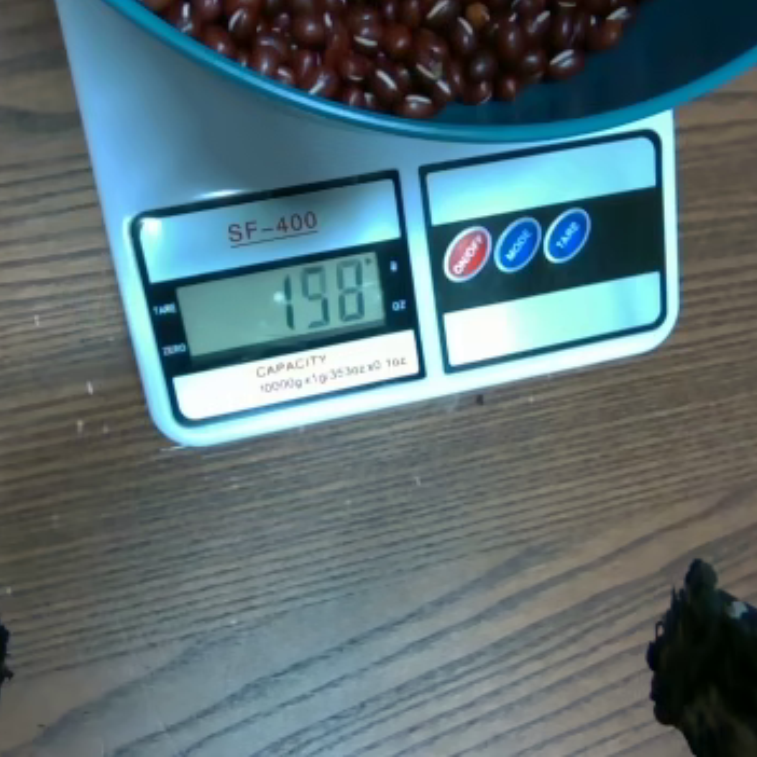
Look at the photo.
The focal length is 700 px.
vertical aim offset for the scale at (298, 305), gripper frame:
0.7 cm up.
the scale at (298, 305) lateral side relative to the gripper:
Left.
the scale at (298, 305) approach-axis distance ahead of gripper:
10.2 cm.
